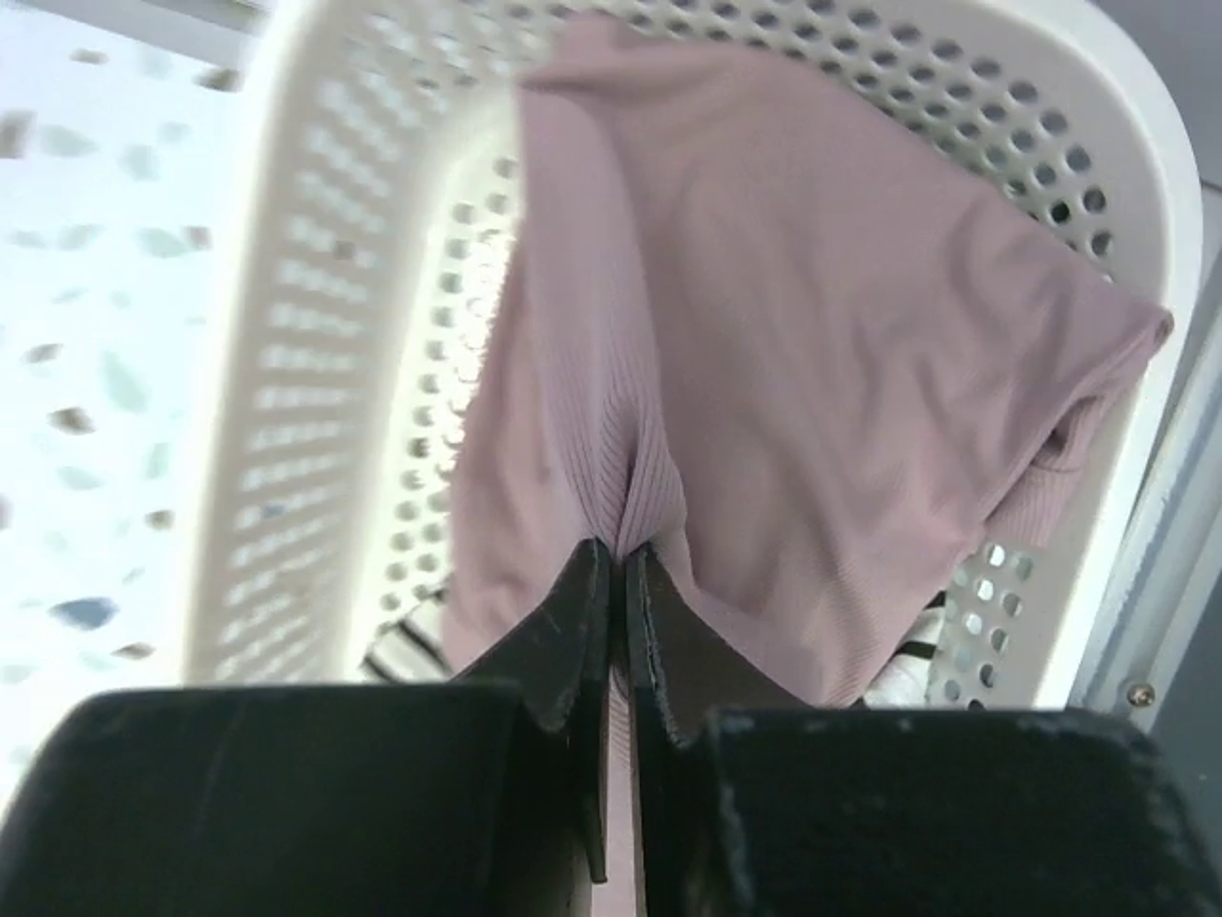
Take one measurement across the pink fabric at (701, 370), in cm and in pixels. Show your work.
Actual span ≈ 17.8 cm
Edge pixels: (492, 335), (1090, 437)
Apparent span = √((1090 − 492)² + (437 − 335)²) = 607 px
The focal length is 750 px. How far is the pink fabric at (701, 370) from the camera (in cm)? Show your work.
Distance from the camera = focal length × actual span ÷ apparent span = 750 × 17.8 ÷ 607 = 22.0 cm
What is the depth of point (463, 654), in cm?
26.7
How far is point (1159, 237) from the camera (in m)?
0.19
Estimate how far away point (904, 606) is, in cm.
23.2
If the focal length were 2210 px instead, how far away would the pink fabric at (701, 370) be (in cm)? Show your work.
Distance from the camera = focal length × actual span ÷ apparent span = 2210 × 17.8 ÷ 607 = 64.8 cm
